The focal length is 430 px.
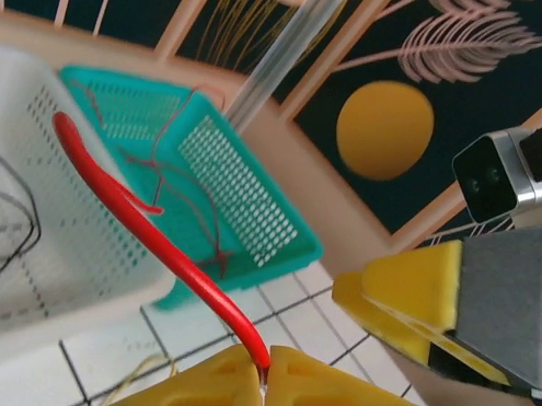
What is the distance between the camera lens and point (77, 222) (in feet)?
1.489

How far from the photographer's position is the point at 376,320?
0.745ft

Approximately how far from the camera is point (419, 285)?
6.42 inches

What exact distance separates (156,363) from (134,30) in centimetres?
48.1

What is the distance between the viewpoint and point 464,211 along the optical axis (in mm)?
724

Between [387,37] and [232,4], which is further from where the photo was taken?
[387,37]

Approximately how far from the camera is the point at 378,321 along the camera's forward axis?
22.7cm

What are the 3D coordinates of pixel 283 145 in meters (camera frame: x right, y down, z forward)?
(0.024, -0.121, 0.914)

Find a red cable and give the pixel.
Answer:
[159,238]

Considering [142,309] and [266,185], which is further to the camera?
[266,185]

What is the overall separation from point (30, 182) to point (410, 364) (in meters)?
0.678

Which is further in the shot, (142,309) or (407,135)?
(407,135)

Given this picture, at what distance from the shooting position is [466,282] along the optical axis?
157 mm

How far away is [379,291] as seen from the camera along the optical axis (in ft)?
0.566

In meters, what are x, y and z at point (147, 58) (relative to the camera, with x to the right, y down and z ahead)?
(-0.203, -0.236, 0.702)

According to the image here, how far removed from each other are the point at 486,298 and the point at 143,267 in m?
0.322

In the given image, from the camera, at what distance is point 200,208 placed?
0.666 m

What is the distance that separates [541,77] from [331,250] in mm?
445
